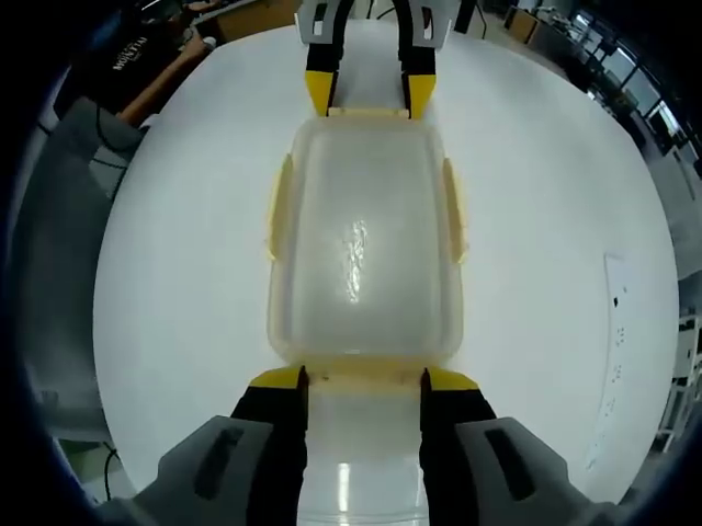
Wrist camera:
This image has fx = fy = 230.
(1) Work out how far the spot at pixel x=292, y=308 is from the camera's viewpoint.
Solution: 0.128 metres.
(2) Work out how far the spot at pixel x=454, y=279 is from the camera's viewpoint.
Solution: 0.130 metres.
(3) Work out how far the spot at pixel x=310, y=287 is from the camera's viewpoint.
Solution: 0.131 metres.
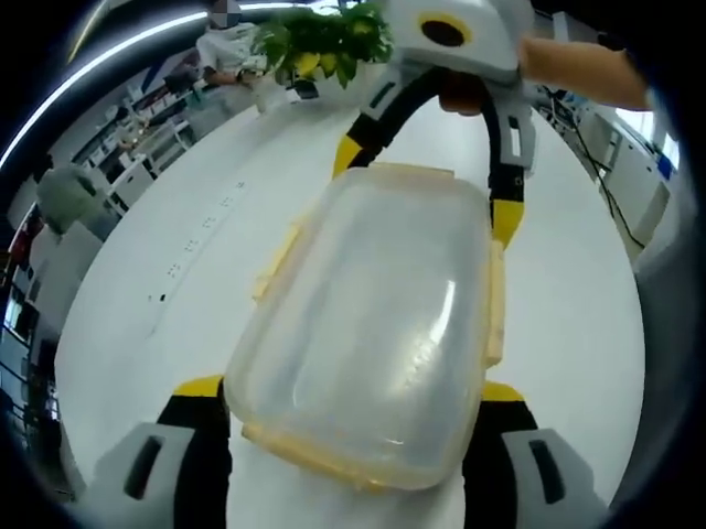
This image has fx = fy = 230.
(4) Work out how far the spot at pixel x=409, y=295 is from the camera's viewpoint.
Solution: 0.101 metres.
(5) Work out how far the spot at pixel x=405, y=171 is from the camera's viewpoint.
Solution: 0.149 metres.
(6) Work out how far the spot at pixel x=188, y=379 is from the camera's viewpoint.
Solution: 0.162 metres.
